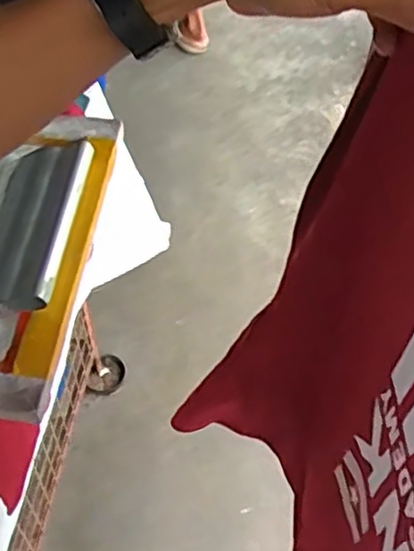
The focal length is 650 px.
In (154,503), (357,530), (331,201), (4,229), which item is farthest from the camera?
(154,503)

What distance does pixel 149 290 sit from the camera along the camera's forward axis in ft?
6.468

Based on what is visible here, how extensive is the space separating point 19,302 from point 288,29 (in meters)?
2.328

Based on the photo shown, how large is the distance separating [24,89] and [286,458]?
1.772 ft

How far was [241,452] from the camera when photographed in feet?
5.239

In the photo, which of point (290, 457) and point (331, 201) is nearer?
point (331, 201)

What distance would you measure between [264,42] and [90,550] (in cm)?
204.8

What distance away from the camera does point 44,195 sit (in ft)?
2.687

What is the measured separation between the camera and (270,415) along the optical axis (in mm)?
727

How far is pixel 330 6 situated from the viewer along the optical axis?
1.150 ft

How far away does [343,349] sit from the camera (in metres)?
0.531

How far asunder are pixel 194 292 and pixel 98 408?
480mm

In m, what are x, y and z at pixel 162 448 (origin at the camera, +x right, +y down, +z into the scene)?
(-0.111, 0.435, 1.607)

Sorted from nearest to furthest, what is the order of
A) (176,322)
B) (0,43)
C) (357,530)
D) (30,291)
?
(0,43)
(357,530)
(30,291)
(176,322)

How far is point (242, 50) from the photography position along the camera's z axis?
265.3cm

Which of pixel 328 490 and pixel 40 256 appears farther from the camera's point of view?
pixel 40 256

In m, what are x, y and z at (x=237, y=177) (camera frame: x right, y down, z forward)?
(0.099, -0.322, 2.233)

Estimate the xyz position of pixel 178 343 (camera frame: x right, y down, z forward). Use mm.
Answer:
(-84, 195, 1847)

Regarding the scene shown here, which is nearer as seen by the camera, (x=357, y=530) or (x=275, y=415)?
(x=357, y=530)

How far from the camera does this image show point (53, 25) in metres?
0.364

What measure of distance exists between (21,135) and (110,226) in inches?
29.37

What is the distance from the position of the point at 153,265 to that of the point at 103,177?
1.122 metres

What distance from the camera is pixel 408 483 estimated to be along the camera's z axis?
42.6cm
